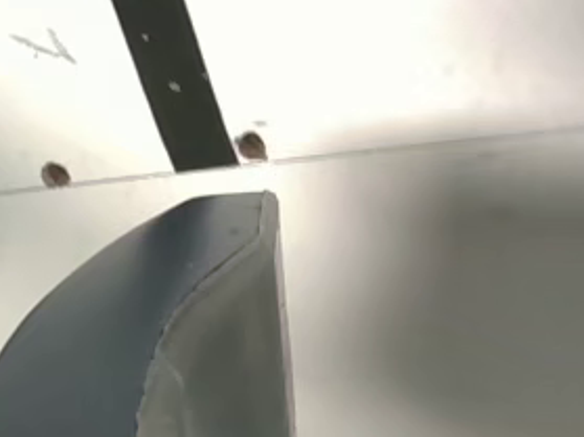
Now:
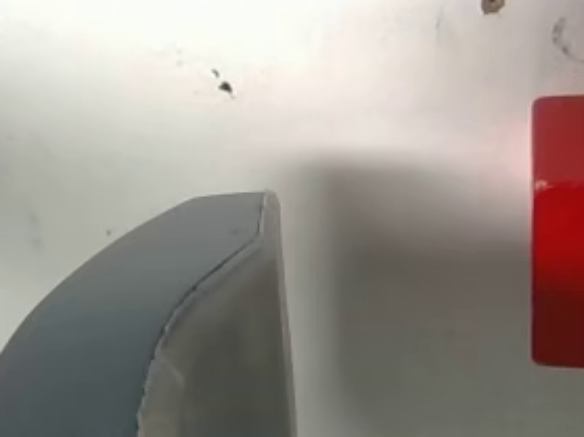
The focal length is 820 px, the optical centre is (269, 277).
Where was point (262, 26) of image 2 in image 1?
out of view
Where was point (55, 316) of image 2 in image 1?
on the gripper
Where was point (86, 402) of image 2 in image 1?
on the gripper
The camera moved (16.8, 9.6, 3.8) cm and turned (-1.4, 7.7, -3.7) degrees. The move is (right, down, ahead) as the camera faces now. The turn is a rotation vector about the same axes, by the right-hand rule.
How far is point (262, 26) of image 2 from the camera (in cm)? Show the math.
In image 1: out of view, so can't triangulate
Depth by eye: about 17.5 cm
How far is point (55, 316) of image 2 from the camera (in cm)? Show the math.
In image 1: it moves with the camera, so can't triangulate
Depth by eye: about 9.6 cm
